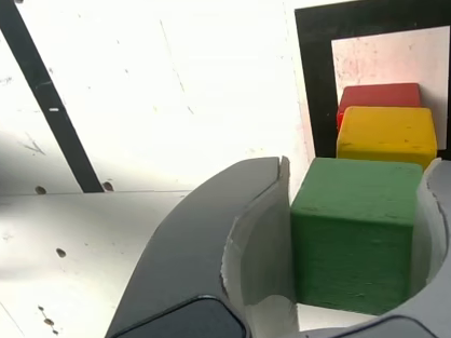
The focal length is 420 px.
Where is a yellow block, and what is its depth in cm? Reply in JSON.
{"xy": [374, 133], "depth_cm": 18.2}
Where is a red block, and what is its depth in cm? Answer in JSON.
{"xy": [380, 95], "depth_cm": 22.7}
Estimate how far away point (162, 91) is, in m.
0.268
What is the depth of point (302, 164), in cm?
27.7
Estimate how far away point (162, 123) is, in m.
0.281
